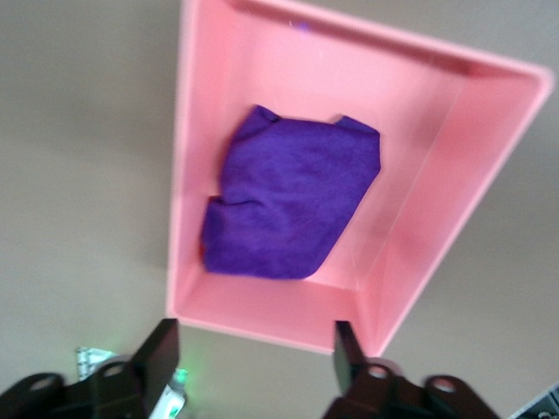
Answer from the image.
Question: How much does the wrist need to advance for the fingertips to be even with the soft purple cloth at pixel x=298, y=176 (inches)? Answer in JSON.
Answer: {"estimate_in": 8.0}

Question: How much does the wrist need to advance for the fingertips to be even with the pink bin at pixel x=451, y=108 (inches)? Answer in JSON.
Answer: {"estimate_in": 7.0}

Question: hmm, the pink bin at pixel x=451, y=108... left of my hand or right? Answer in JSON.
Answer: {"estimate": "right"}

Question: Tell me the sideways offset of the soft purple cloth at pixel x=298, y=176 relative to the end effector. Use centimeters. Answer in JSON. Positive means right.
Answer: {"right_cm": 3.0}

